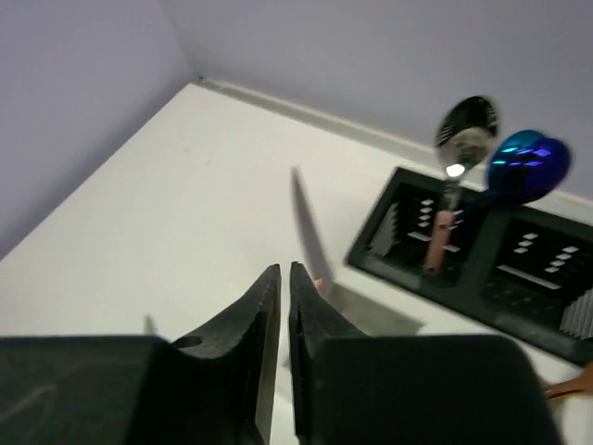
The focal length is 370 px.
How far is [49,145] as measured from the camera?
56.3 centimetres

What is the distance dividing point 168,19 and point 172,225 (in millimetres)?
377

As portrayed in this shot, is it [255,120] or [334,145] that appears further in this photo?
[255,120]

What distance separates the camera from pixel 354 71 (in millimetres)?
488

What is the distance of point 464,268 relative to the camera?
0.27 m

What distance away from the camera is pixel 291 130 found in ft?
1.87

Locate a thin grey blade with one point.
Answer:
[305, 222]

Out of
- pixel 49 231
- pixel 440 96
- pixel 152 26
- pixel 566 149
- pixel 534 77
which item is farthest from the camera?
pixel 152 26

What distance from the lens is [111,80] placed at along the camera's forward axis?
595mm

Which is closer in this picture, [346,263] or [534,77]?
[346,263]

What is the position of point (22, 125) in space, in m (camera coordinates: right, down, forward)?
(-0.399, -0.144, 0.524)

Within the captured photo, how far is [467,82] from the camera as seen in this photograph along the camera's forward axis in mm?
401

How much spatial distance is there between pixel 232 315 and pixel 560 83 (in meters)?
0.40

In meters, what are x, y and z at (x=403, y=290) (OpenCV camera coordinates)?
(0.078, 0.049, 0.271)

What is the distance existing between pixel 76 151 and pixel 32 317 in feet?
0.89

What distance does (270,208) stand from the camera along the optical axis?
497 mm

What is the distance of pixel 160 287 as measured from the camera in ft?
1.52

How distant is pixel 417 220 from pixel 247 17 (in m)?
0.39
